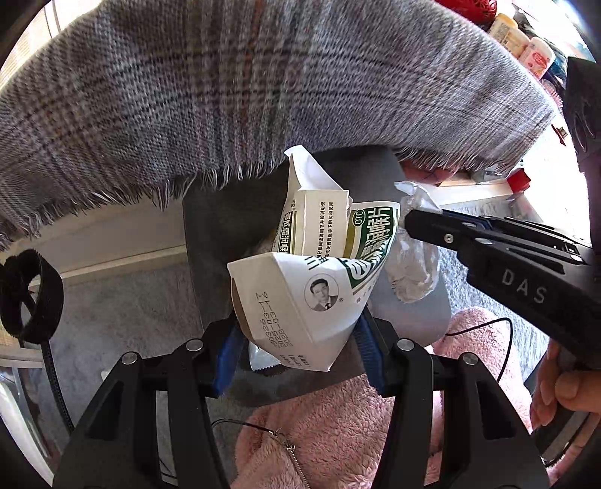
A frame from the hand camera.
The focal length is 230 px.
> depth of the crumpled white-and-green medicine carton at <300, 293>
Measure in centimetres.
Looks like 7.6 cm.
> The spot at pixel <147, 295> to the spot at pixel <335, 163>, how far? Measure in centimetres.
Close to 36.8 cm.
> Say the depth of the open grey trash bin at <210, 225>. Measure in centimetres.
The open grey trash bin at <210, 225> sits about 16.2 cm away.
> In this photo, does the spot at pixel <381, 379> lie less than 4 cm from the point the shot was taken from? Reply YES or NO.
NO
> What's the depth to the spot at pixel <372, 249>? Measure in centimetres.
Somewhere near 10.8 cm.
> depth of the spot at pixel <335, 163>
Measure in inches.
The camera is 7.3 in from the spot at pixel <335, 163>.
